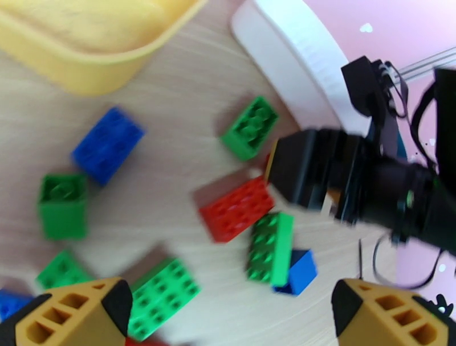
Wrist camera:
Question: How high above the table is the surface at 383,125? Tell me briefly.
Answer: Its height is 125mm.

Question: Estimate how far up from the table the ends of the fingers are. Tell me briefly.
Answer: I'd estimate 92mm.

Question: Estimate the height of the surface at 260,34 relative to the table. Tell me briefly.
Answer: Its height is 39mm.

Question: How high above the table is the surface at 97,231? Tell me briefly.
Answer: Its height is 0mm.

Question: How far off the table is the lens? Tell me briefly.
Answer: It's 173mm up.

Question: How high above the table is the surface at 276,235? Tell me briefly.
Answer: Its height is 30mm.

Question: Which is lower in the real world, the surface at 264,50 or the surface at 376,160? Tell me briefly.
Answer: It's the surface at 264,50.

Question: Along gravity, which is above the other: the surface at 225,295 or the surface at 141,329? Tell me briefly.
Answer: The surface at 141,329 is higher.

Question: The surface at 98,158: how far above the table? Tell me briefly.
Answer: It's 19mm up.

